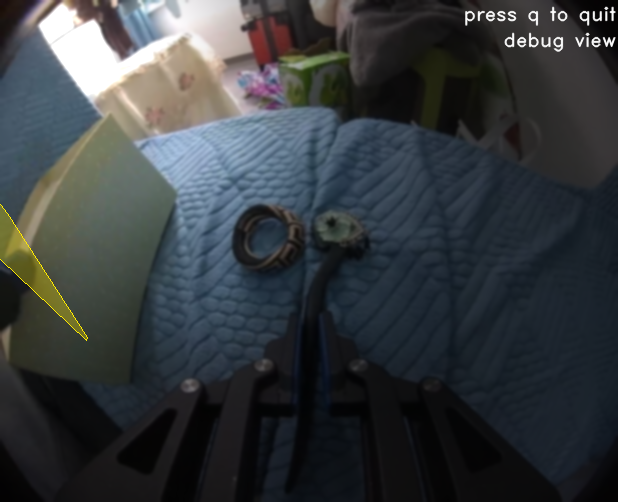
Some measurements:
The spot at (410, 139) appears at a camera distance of 7.0 inches.
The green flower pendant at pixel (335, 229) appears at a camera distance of 5.7 inches.
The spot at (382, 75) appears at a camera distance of 14.5 inches.
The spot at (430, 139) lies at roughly 7.1 inches from the camera.
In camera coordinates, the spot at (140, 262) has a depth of 6.0 inches.
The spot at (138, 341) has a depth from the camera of 5.6 inches.
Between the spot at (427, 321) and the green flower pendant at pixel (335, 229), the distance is 3.1 inches.
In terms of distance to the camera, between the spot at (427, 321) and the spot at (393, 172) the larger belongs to the spot at (393, 172).
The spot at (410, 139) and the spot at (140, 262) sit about 9.8 inches from each other.
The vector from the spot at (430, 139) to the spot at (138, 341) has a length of 12.1 inches.
